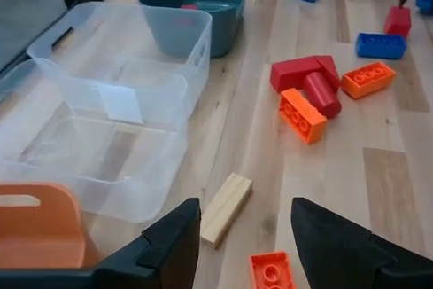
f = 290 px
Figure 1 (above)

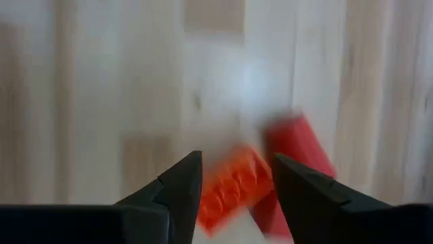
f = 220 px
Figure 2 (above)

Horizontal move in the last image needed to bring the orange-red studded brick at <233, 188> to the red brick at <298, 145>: right.
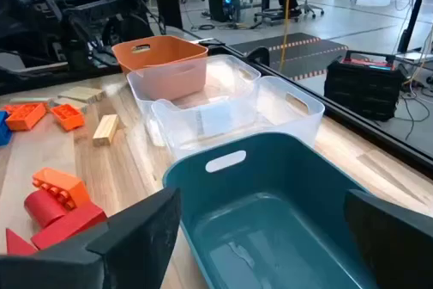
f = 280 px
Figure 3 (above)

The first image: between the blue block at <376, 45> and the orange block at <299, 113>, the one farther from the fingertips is the blue block.
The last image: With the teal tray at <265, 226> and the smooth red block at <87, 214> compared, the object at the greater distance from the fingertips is the smooth red block.
